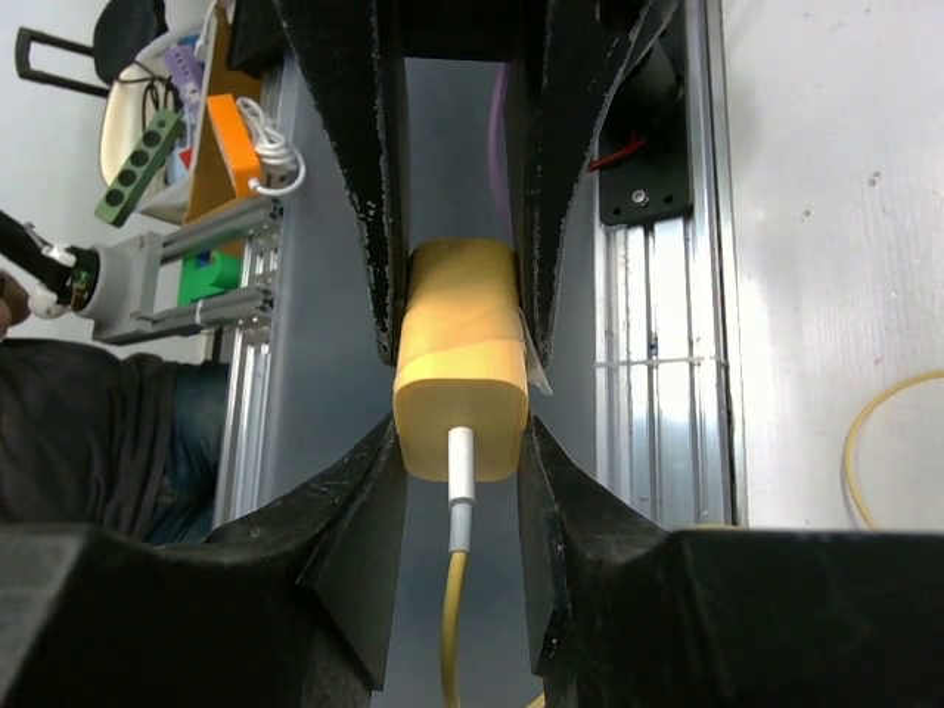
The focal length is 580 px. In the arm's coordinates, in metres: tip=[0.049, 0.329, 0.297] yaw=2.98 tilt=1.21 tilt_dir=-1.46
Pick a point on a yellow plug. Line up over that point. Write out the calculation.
Yellow plug: pixel (460, 362)
Going straight down, the gripper lands at: (733, 468)
Offset right in the picture ≈ 0.024 m (measured in the arm's xy plane; from this camera angle, the point appears left of the landing spot)
Offset up in the picture ≈ 0.007 m
Picture right, in the arm's axes = (cos(yaw), sin(yaw)) = (cos(2.98), sin(2.98)) = (-0.987, 0.161)
Picture up, in the arm's axes = (-sin(yaw), cos(yaw)) = (-0.161, -0.987)
Move = offset right × picture right + offset up × picture up = 0.024 × (-0.987, 0.161) + 0.007 × (-0.161, -0.987) = (-0.025, -0.003) m
Goal = tip + move = (0.049, 0.329) + (-0.025, -0.003) = (0.024, 0.326) m
Length of the move = √((-0.025)² + (-0.003)²) = 0.025 m
Lined up already (within 0.02 m)? 0.025 ≥ 0.02, so no
